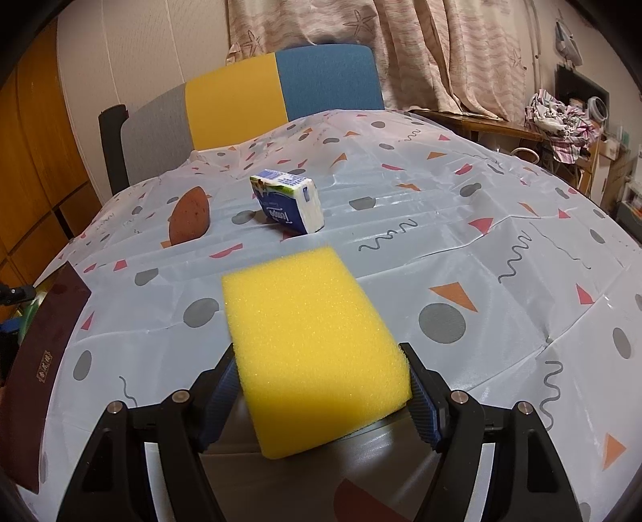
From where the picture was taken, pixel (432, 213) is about 225mm away.
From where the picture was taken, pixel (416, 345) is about 128mm away.
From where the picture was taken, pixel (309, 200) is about 206mm away.
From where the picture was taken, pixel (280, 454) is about 77mm away.
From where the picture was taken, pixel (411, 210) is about 234mm away.
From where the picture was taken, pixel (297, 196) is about 195mm away.
